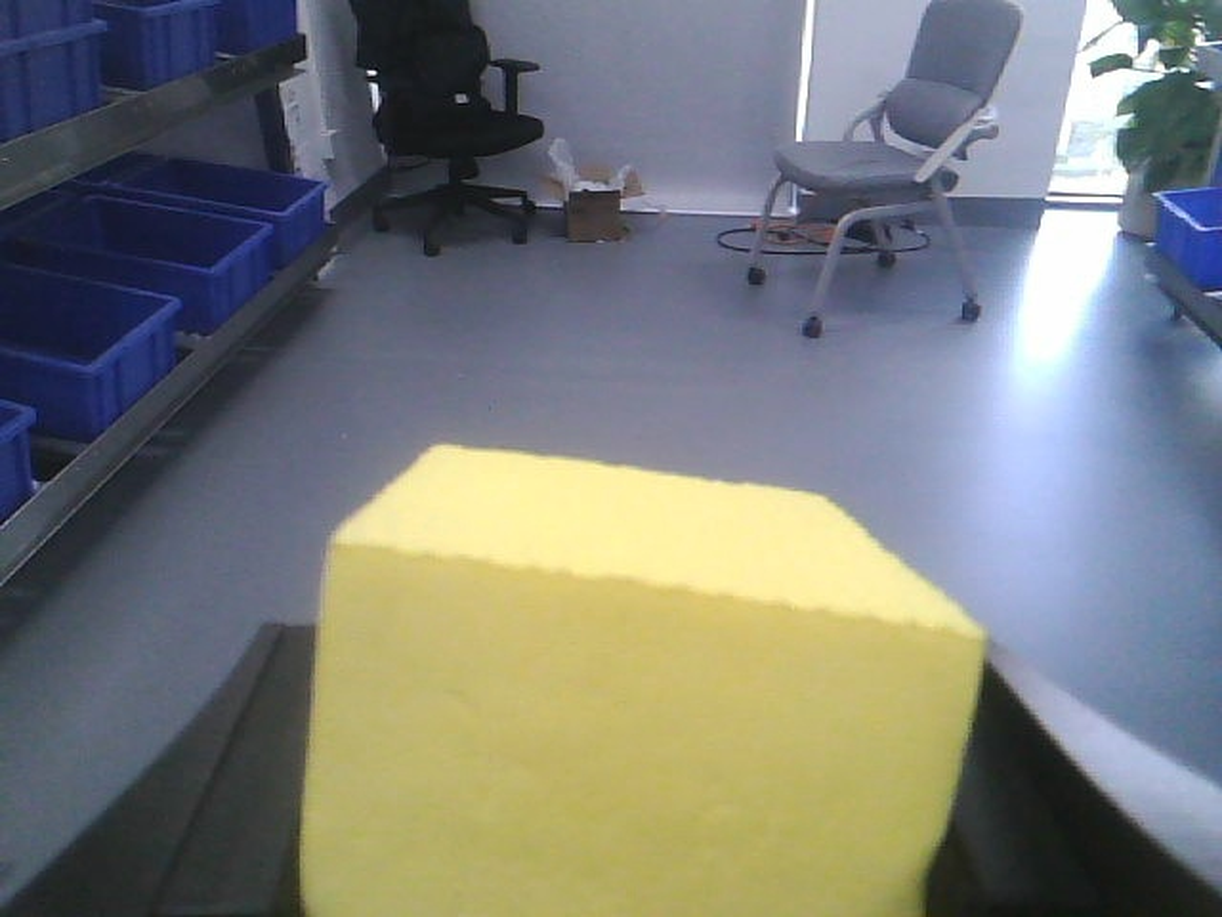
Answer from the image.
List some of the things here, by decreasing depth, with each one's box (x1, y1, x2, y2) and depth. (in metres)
cardboard box: [546, 166, 643, 243], 3.550 m
black office chair: [349, 0, 544, 256], 3.295 m
gray office chair: [747, 0, 1023, 338], 2.823 m
blue plastic bin: [109, 159, 327, 269], 2.624 m
blue plastic bin: [4, 195, 271, 334], 2.195 m
blue plastic bin: [0, 266, 179, 441], 2.043 m
metal shelf rack: [0, 34, 338, 585], 1.600 m
blue plastic bin: [0, 21, 105, 141], 1.599 m
blue plastic bin: [0, 401, 36, 520], 1.579 m

